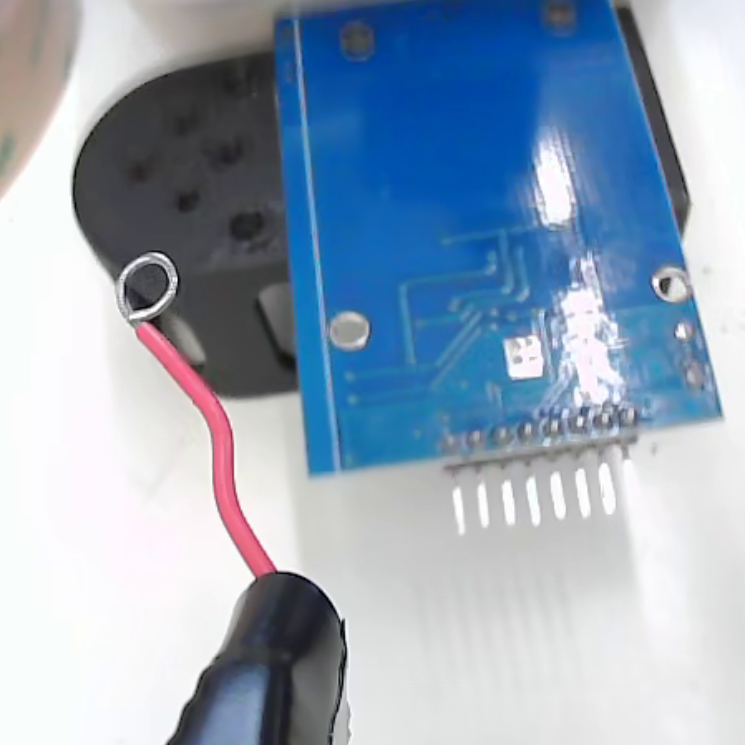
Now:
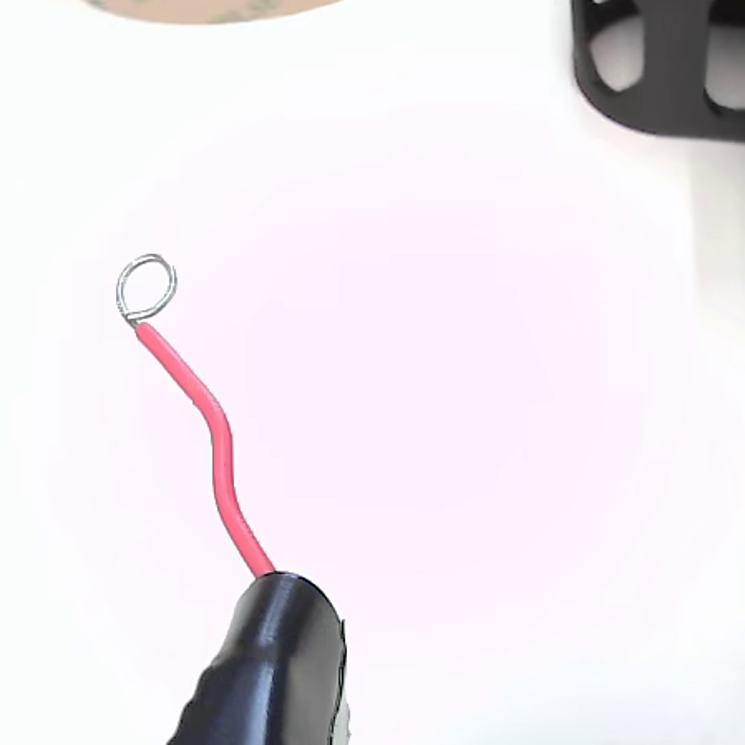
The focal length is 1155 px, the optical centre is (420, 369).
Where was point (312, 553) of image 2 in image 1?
out of view
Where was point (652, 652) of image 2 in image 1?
out of view
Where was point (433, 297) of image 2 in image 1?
[34, 642]
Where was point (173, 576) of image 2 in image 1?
out of view
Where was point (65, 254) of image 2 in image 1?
out of view
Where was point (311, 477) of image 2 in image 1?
out of view
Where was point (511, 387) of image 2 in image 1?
[127, 733]
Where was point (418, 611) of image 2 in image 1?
out of view
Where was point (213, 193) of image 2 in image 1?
out of view
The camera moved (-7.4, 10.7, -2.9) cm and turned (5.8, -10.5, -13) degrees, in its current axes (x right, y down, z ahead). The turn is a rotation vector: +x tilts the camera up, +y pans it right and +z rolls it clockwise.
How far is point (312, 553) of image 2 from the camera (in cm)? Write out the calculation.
Match in image 1: out of view, so can't triangulate
Estimated depth ≈ 29.5 cm
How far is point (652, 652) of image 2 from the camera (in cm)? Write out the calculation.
Match in image 1: out of view, so can't triangulate
Estimated depth ≈ 26.9 cm
